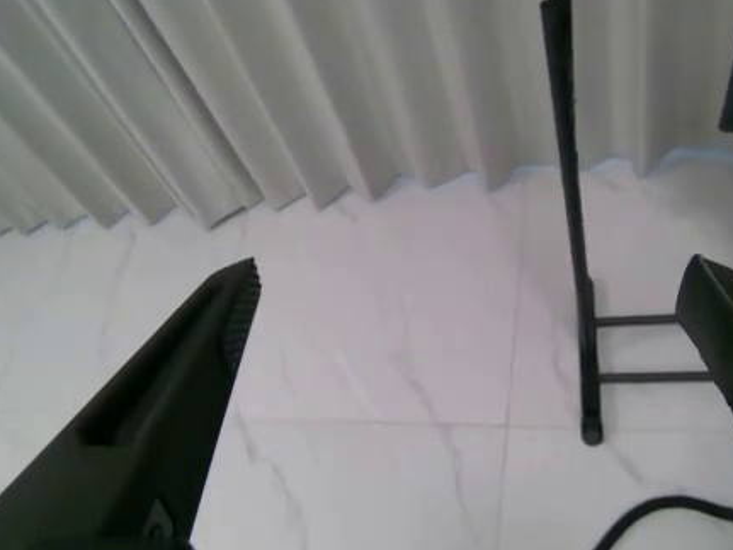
Less than 0.6 metres between the lens and the spot at (616, 230)?
Answer: No.
How far away does the spot at (461, 140) sit from the point where this was shot?
Answer: 1.59 metres.
What's nearer the camera in this picture, the spot at (536, 169) or the spot at (344, 455)?
Answer: The spot at (344, 455).
What's the camera's distance to the spot at (220, 154)?
Answer: 1.74 metres.
